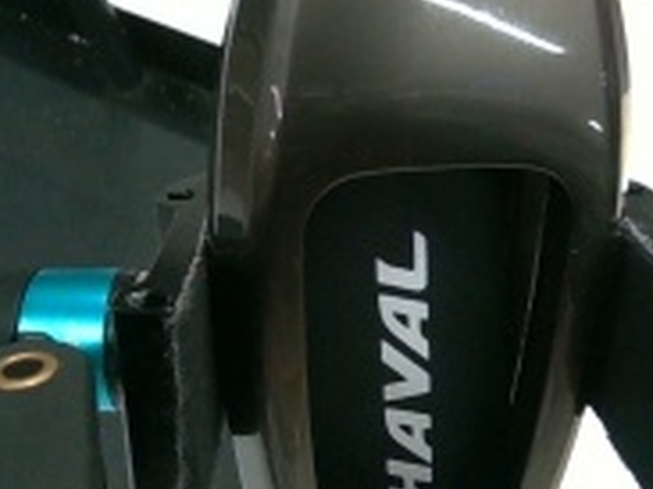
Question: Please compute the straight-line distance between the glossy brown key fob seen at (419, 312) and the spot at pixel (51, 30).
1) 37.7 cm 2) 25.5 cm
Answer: 2

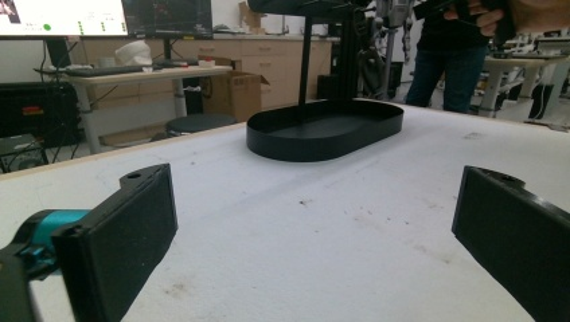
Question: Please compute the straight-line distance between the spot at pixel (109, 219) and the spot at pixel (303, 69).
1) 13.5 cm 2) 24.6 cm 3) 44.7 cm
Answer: 3

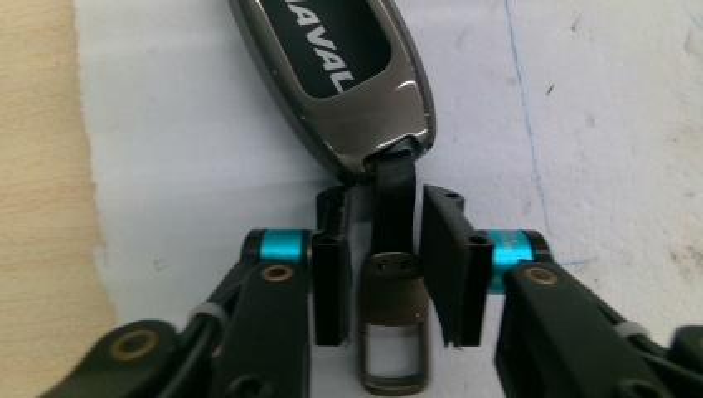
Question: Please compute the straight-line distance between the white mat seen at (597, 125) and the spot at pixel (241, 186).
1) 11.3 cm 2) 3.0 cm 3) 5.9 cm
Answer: 1

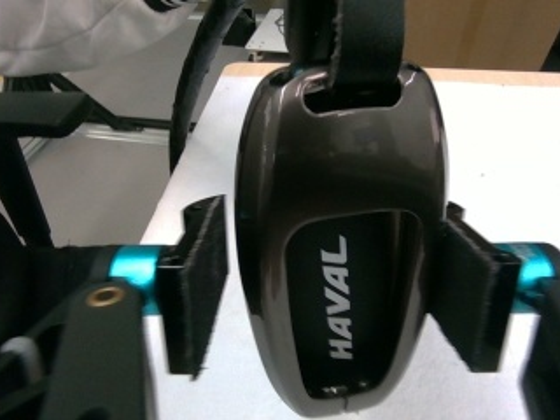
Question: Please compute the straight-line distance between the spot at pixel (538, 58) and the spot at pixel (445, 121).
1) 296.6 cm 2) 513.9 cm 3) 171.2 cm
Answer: 3

